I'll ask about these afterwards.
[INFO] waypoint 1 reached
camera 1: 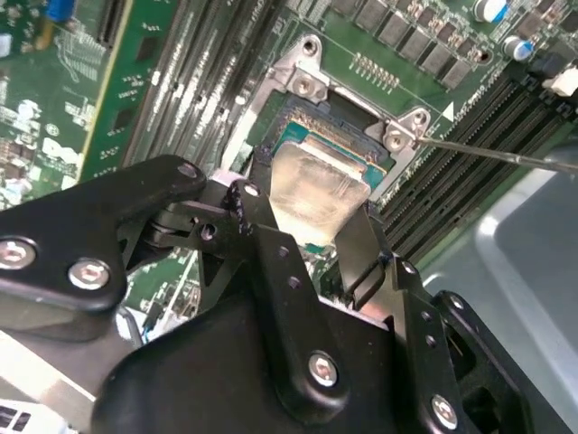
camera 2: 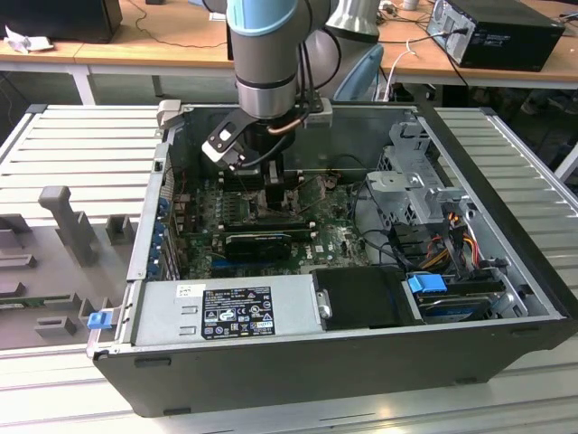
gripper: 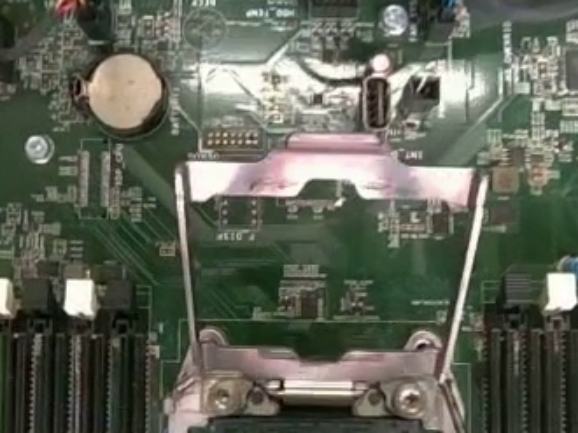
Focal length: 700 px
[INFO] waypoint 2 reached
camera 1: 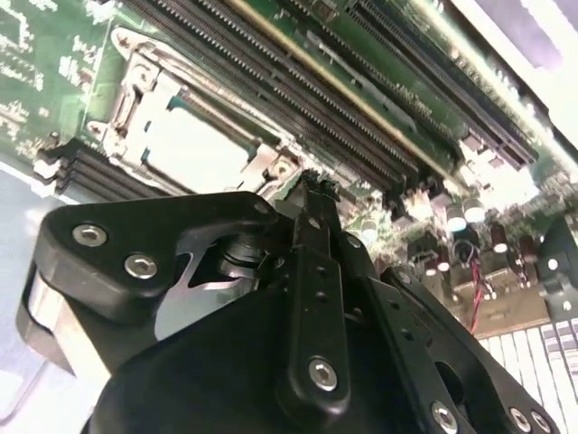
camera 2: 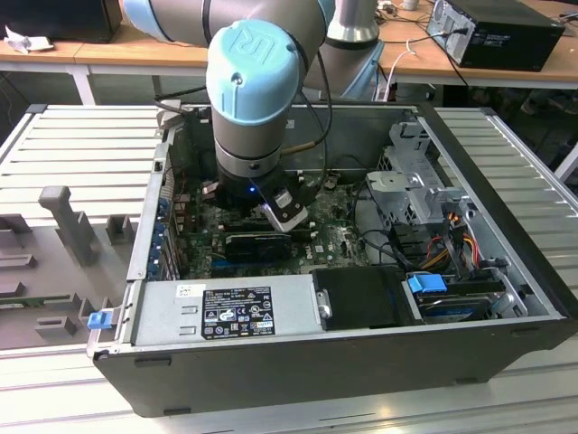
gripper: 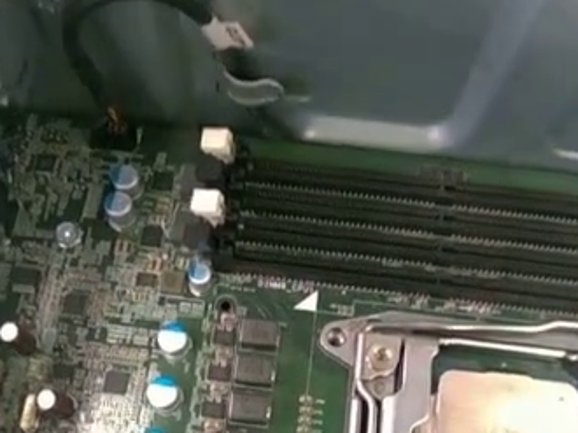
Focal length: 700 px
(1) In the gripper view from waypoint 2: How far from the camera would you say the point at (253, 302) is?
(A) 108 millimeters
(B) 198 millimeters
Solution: B
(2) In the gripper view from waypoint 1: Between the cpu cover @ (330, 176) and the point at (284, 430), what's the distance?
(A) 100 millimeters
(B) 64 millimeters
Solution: B
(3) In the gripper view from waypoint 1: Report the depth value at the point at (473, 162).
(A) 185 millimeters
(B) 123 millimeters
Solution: A
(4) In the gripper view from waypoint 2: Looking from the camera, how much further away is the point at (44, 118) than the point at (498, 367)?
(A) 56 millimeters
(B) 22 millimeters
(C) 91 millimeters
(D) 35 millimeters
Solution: D
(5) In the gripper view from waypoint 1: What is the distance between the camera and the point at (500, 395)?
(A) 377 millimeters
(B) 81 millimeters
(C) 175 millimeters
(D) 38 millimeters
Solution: C
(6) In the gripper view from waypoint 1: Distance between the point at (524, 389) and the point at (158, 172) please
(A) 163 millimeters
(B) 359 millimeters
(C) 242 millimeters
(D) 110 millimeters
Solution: D
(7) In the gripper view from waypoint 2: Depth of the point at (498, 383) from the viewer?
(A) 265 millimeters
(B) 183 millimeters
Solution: B
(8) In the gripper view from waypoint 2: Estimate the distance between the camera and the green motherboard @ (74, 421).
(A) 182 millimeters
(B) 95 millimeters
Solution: A
